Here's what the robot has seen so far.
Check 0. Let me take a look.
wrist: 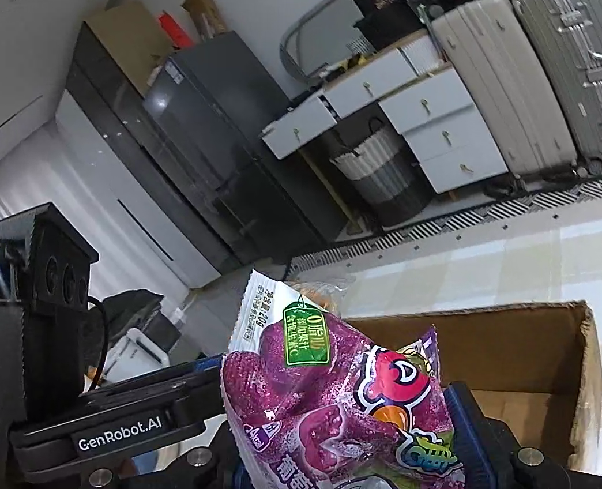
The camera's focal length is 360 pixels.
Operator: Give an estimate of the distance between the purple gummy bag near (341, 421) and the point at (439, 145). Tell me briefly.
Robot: It comes to 1.58 meters.
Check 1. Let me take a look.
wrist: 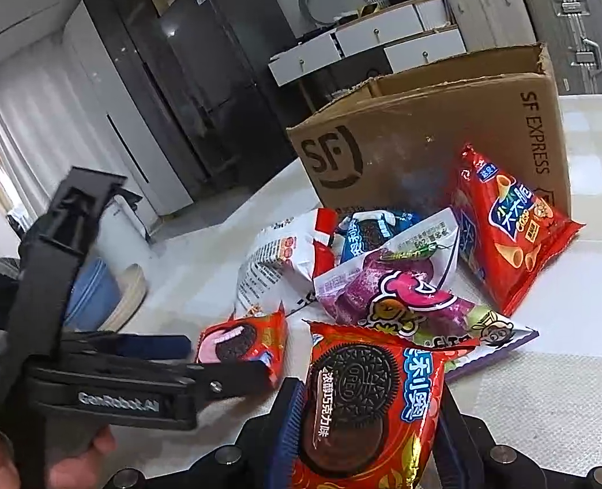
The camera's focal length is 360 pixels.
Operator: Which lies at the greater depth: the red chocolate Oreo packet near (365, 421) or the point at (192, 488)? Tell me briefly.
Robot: It's the red chocolate Oreo packet near (365, 421).
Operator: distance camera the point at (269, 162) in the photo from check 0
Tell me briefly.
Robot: That's 2.02 meters.
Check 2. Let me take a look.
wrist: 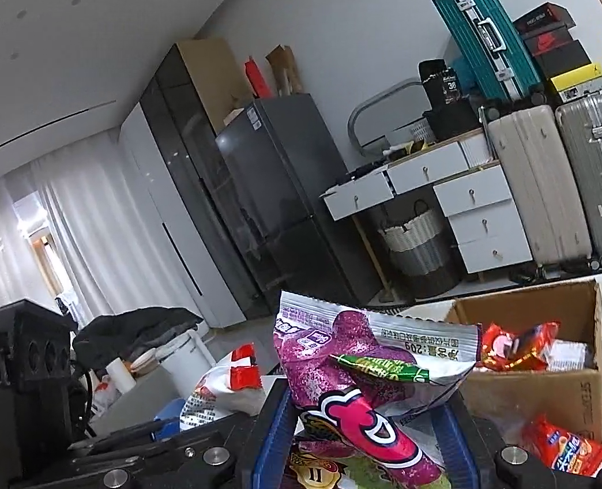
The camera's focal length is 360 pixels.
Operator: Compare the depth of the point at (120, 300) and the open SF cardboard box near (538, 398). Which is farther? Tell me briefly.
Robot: That's the point at (120, 300).
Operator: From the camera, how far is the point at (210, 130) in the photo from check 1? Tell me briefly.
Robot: 2.49 meters or so.
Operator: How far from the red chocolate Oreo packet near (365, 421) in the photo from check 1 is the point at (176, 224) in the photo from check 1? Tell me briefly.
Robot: My estimate is 3.28 meters.
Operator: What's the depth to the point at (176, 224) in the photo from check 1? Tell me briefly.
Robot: It's 3.15 meters away.
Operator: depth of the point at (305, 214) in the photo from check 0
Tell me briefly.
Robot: The camera is 2.11 meters from the point at (305, 214) in the photo from check 0.
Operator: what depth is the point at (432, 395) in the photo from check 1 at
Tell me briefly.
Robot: Maybe 0.09 meters.
